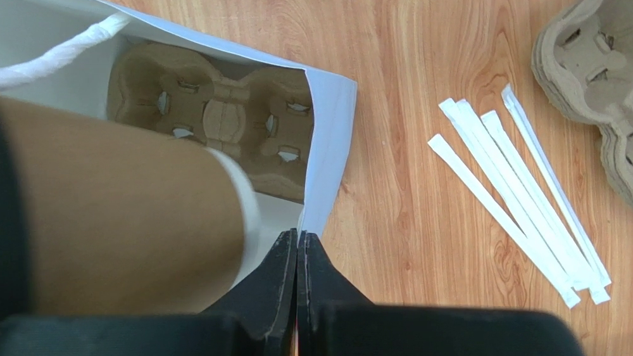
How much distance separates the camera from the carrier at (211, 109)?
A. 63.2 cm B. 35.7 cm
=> B. 35.7 cm
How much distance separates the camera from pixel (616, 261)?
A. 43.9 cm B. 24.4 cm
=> A. 43.9 cm
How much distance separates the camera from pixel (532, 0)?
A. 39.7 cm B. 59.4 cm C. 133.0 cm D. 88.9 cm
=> A. 39.7 cm
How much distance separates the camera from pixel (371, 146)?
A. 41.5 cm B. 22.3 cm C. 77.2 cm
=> A. 41.5 cm
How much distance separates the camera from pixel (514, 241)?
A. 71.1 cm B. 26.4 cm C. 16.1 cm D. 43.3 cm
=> D. 43.3 cm
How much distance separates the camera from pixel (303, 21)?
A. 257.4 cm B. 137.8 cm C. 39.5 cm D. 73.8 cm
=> C. 39.5 cm
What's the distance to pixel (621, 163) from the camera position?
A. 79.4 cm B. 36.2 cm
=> B. 36.2 cm
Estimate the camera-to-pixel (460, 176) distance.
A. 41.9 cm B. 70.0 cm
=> A. 41.9 cm
